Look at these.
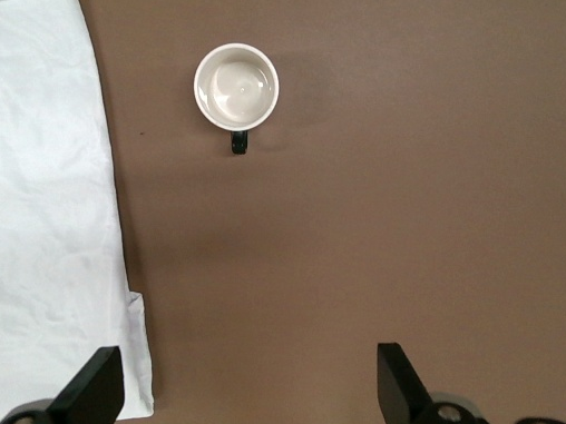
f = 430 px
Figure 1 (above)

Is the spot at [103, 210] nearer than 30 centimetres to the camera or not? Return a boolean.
false

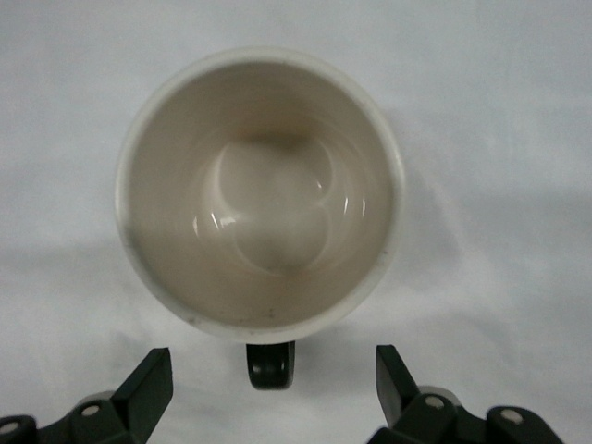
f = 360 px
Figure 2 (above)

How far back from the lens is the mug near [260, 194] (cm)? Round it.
19 centimetres

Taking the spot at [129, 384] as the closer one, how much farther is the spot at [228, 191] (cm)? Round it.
7 centimetres

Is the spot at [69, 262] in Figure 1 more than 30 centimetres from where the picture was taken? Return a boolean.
true

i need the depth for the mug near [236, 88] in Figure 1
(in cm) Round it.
54 centimetres

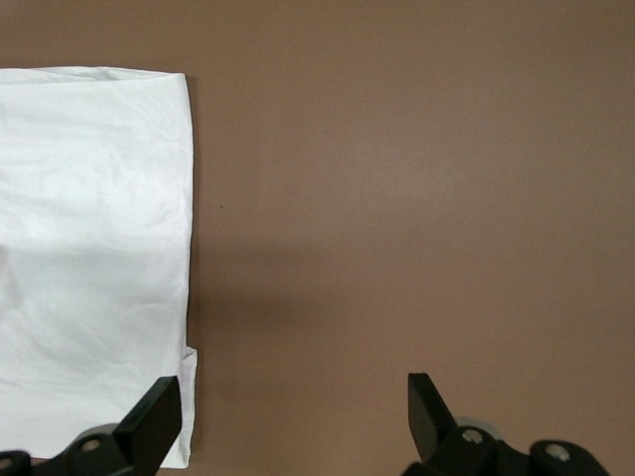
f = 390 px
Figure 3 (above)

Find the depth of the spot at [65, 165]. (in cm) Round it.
57 centimetres

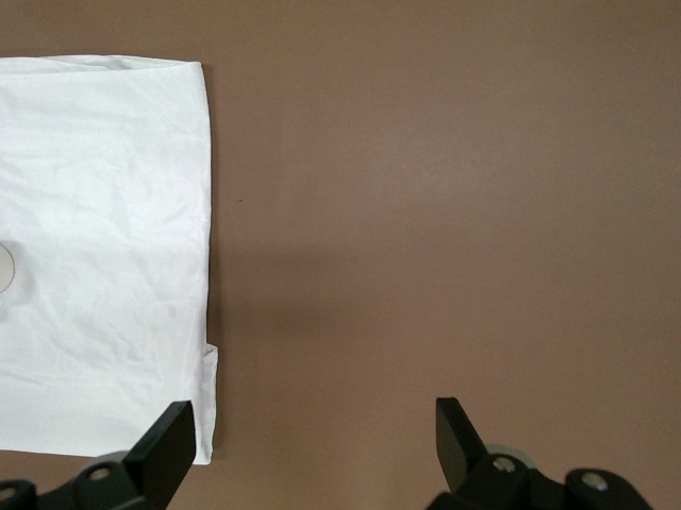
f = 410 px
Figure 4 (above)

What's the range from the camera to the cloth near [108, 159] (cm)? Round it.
58 centimetres

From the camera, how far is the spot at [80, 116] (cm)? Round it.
58 centimetres

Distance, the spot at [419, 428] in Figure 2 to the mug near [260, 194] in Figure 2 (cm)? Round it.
13 centimetres

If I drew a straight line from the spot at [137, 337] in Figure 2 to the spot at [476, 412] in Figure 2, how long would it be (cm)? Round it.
19 centimetres

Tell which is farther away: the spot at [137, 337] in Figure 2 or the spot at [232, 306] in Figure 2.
the spot at [137, 337] in Figure 2

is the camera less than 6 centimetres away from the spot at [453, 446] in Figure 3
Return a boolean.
false

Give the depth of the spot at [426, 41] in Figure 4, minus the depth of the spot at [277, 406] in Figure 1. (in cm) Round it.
-9 centimetres

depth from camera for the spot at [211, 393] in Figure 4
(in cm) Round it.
62 centimetres

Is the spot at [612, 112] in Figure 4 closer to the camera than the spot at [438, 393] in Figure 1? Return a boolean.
true

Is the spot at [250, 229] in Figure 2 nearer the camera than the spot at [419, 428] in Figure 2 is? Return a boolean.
false

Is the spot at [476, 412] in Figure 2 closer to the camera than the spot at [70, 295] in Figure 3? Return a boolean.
true

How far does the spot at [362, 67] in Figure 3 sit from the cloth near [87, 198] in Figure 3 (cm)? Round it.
45 centimetres

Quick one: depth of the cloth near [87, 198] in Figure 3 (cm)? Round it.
58 centimetres

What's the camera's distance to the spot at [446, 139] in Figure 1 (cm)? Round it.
56 centimetres

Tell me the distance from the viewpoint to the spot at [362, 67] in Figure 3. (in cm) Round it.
55 centimetres

